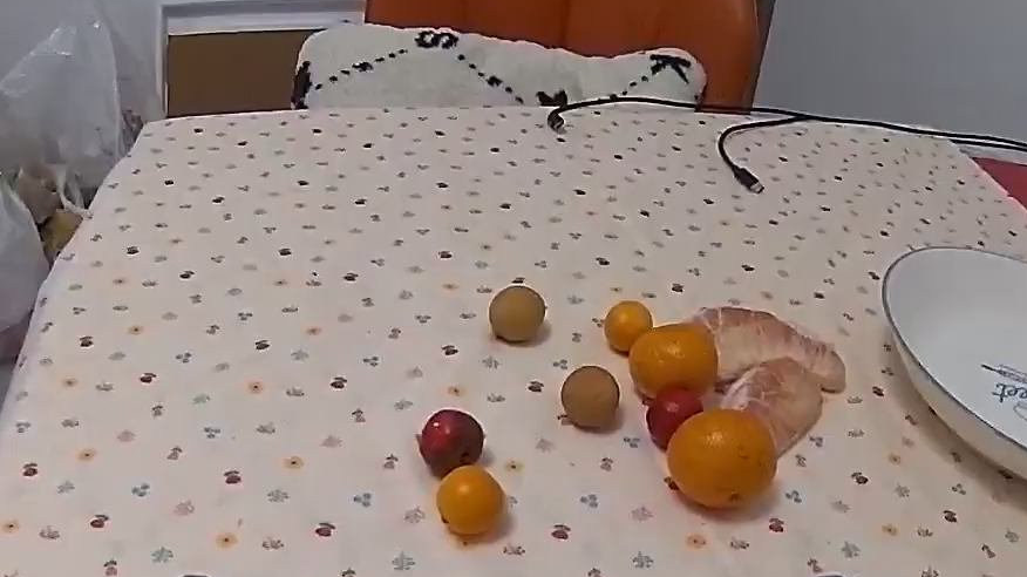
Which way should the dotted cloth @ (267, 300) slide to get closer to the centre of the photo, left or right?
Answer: Right.
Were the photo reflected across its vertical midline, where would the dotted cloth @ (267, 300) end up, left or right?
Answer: Right.
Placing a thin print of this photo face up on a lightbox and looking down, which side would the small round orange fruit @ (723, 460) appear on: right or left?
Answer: Right.
